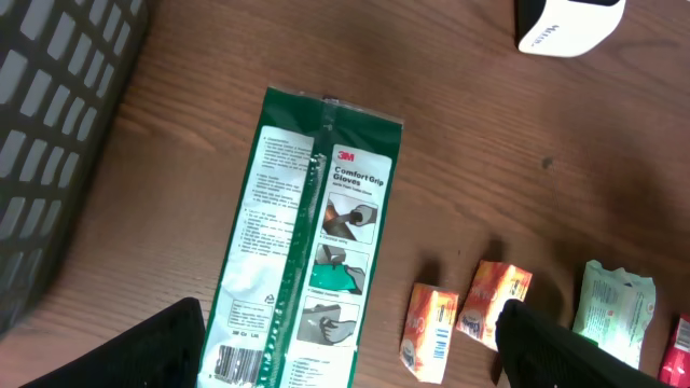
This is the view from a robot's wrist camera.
If this photo were flipped horizontally, left to right, would the green package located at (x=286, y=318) be on the right or left side of the white scanner?
=> right
If rows were numbered upward starting from the bottom edge, which of the green package or the white scanner would be in a higher-numbered row?
=> the white scanner
A box must be placed so both the green package and the white scanner are to its left in the image. Which one should it sit just beside, the green package or the white scanner?
=> the white scanner
Scrolling through this picture from its lower end, which of the green package or the white scanner do you come across first?
=> the green package
